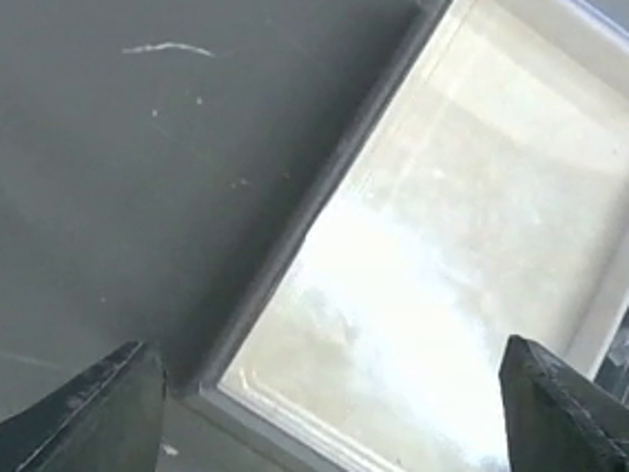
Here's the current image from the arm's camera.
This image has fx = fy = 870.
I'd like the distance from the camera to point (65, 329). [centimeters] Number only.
36.2
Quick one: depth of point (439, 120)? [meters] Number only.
0.374
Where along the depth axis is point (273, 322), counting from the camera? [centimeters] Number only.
29.8
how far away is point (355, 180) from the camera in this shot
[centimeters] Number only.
35.5
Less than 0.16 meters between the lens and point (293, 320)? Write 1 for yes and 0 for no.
0
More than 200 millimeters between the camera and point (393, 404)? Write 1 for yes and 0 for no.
1
